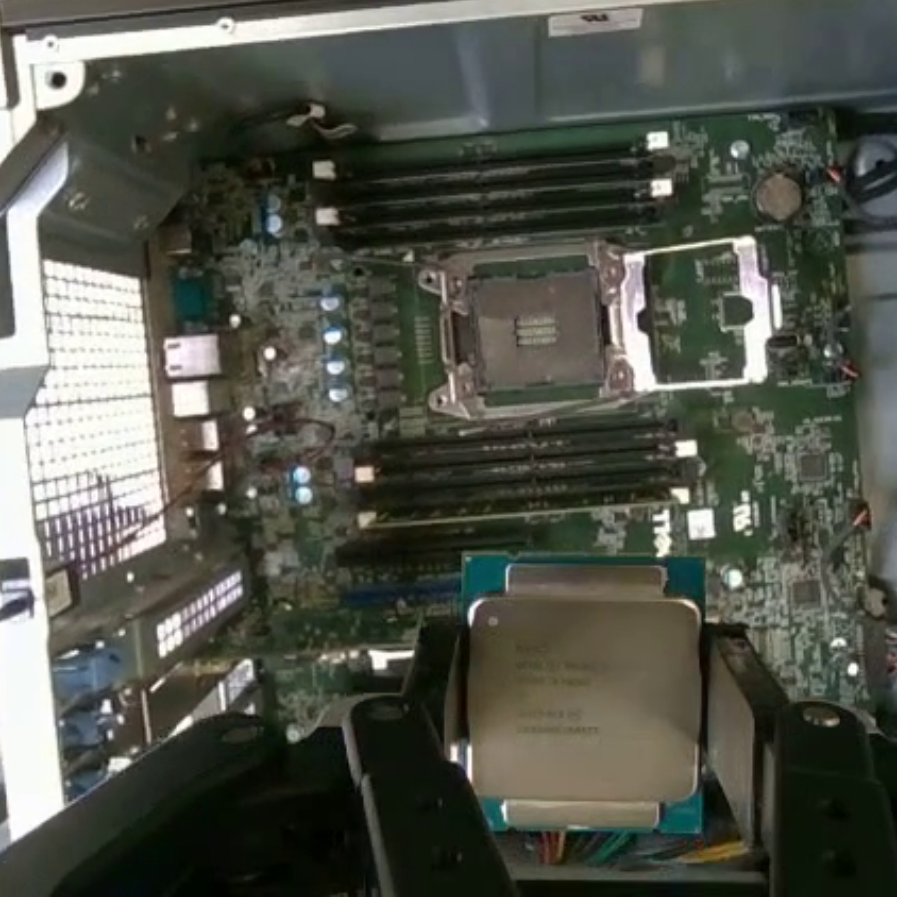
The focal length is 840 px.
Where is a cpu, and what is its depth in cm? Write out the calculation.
Location: (579, 698)
Opposite edges: (575, 828), (579, 562)
Apparent span = sqrt((579 - 575)^2 + (828 - 562)^2) = 266 px
Real span ≈ 4.9 cm
Distance = focal length * real span / apparent span = 840 * 4.9 / 266 = 15.5 cm
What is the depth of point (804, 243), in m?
0.383
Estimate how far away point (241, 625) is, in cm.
36.7
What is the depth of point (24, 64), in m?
0.237
